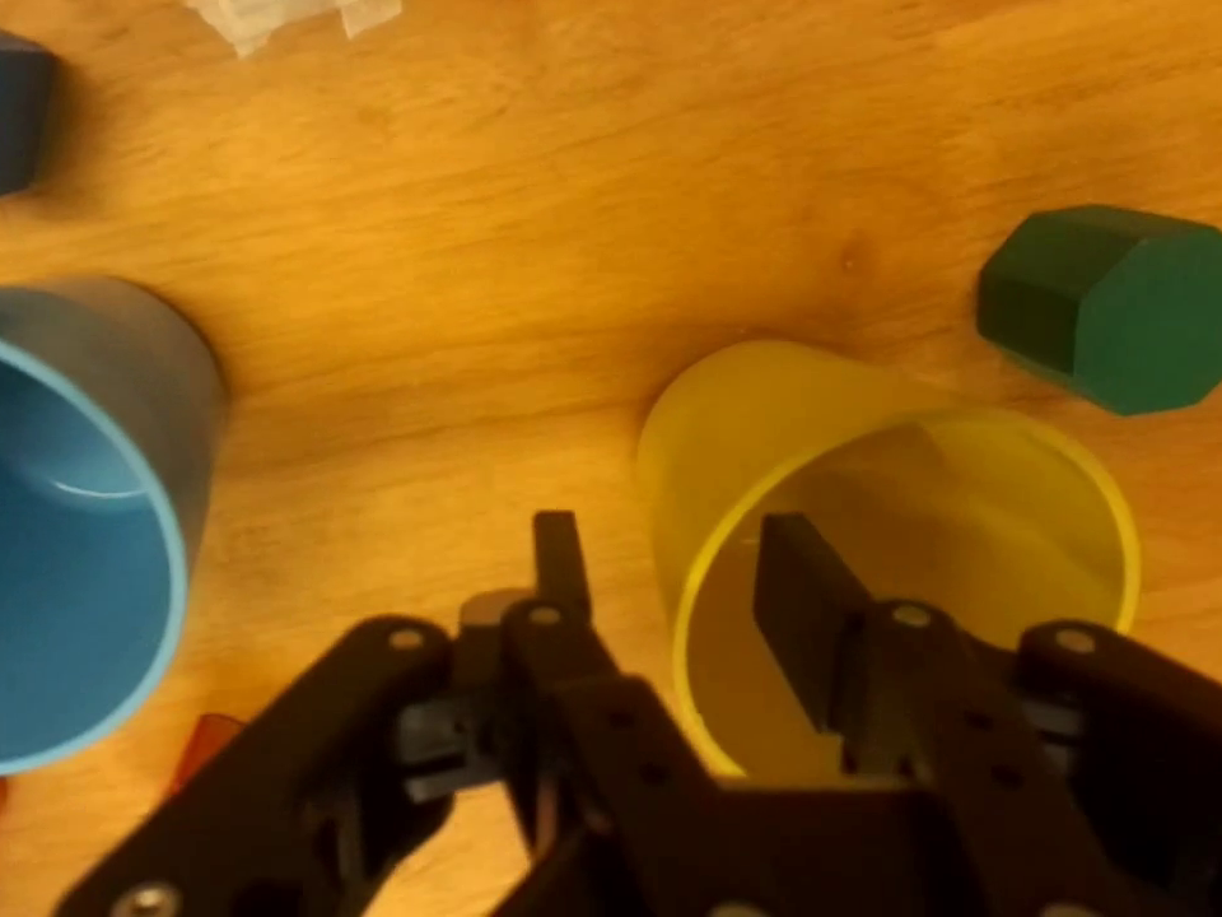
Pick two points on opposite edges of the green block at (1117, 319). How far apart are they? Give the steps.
True span ≈ 4.1 cm
Edges: (1100, 407), (1139, 210)
Span in the image = √((1139 - 1100)² + (407 - 210)²) = 201 px
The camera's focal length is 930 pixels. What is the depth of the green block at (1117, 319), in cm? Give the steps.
Depth = focal length × true span / span in the image = 930 × 4.1 / 201 = 19.0 cm
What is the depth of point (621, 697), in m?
0.10
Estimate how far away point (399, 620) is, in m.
0.12
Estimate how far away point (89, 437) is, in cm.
21.8
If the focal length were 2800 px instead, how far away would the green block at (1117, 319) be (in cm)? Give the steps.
Depth = focal length × true span / span in the image = 2800 × 4.1 / 201 = 57.1 cm
